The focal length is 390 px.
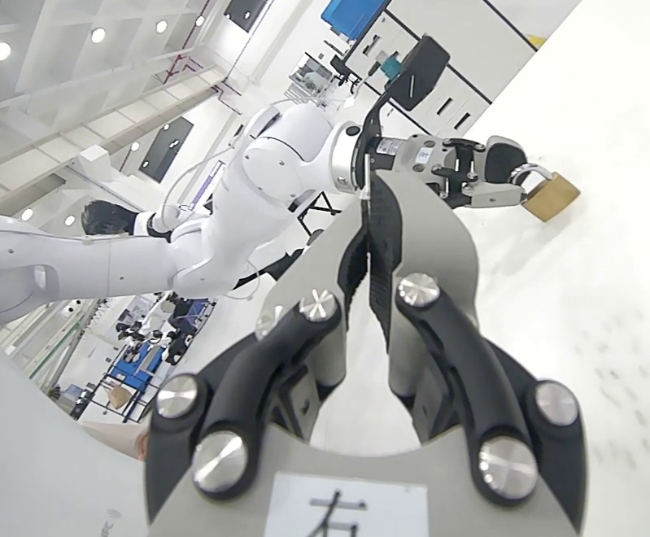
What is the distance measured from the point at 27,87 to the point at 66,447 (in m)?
5.367

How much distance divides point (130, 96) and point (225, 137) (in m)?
1.767

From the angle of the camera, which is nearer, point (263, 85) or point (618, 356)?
point (618, 356)

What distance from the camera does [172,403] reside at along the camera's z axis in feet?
0.255

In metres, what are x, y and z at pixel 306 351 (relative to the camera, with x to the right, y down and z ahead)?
(-0.003, 0.016, 0.082)

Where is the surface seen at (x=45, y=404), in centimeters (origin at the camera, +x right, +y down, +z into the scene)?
(-29.4, 14.3, 43.4)

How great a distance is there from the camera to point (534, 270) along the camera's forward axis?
34.8 centimetres

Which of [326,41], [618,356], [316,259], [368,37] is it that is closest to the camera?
[316,259]

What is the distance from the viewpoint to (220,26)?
5.554 m

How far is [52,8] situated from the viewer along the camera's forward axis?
363.8 cm

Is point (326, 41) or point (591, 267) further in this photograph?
point (326, 41)

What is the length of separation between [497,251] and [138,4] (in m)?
6.121

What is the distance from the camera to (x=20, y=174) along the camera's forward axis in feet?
14.999

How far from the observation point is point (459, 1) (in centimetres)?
179.9

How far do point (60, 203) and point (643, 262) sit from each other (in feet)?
21.012

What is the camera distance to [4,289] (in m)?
0.498

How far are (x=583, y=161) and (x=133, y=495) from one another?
0.557 m

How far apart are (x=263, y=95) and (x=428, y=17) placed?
4.424m

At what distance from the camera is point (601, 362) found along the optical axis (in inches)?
10.06

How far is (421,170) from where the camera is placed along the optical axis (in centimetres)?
35.7

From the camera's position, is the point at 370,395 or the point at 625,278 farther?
the point at 370,395

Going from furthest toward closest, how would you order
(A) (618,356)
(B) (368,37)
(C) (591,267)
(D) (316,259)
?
(B) (368,37), (C) (591,267), (A) (618,356), (D) (316,259)

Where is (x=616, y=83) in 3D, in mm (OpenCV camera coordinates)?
(303, -188, 350)
